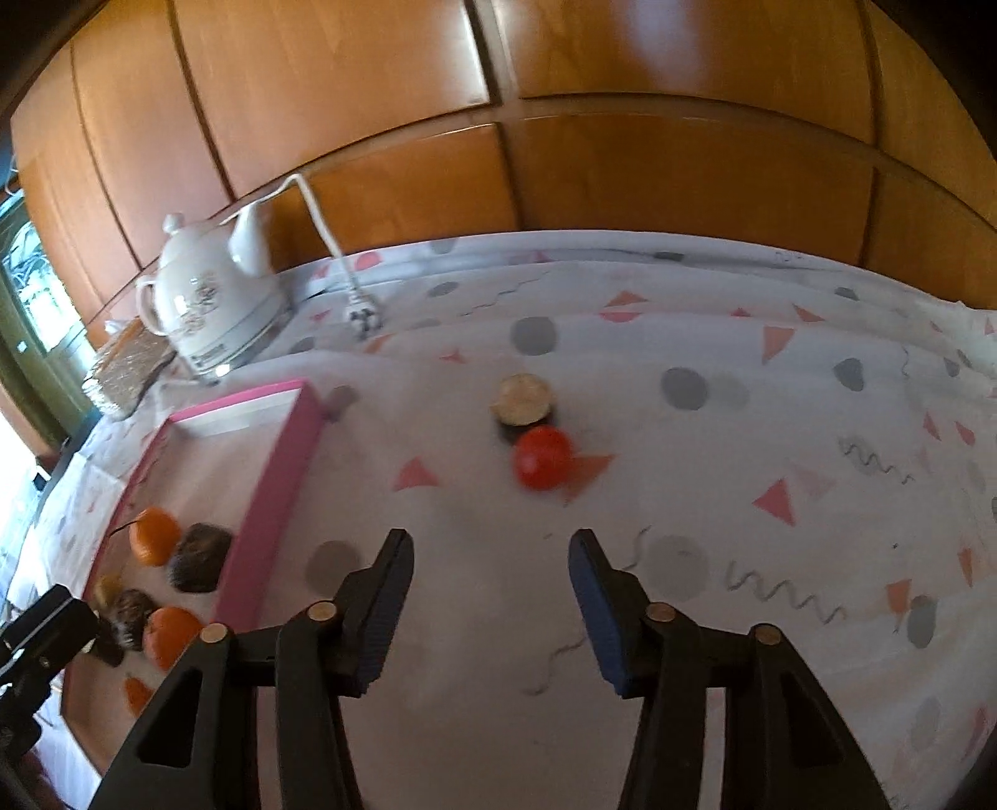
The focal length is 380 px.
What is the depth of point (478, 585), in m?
0.153
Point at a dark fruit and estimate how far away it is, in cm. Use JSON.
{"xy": [195, 566], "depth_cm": 14.7}
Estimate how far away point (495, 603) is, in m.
0.146
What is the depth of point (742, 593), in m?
0.126
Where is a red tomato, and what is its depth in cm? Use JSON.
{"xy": [541, 453], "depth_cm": 17.2}
